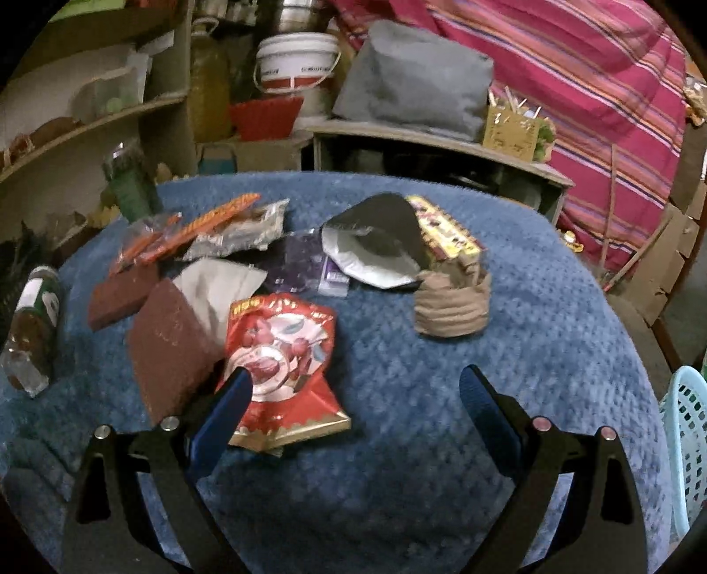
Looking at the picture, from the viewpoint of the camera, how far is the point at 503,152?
58.4 centimetres

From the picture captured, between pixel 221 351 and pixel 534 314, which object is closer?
pixel 221 351

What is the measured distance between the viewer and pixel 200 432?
6.3cm

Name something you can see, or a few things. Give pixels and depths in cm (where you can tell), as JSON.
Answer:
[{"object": "orange wrapper", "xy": [208, 225], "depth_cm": 23.2}, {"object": "light blue basket", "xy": [689, 442]}, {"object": "crumpled brown paper wad", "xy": [451, 300], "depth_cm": 15.4}, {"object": "black-and-silver pouch", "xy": [376, 247], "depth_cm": 18.9}, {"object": "red snack bag", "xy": [283, 353], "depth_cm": 14.3}]

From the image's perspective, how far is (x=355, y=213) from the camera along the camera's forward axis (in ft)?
0.642

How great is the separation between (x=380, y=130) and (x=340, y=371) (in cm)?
66.8

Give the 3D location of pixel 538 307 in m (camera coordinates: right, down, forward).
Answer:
(0.160, 0.015, 0.197)

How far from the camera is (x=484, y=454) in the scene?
0.113 metres

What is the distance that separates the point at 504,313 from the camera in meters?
0.193

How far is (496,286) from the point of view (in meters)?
0.218

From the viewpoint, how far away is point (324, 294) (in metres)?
0.202

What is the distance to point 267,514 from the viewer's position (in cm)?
8.7

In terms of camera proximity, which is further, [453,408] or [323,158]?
[323,158]

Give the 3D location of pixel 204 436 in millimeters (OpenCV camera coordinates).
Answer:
(-45, 44, 64)

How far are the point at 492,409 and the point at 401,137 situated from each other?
68.6 centimetres

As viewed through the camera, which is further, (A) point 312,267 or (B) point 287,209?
(B) point 287,209

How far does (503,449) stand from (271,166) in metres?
0.700

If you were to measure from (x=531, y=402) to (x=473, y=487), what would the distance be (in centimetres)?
6.7
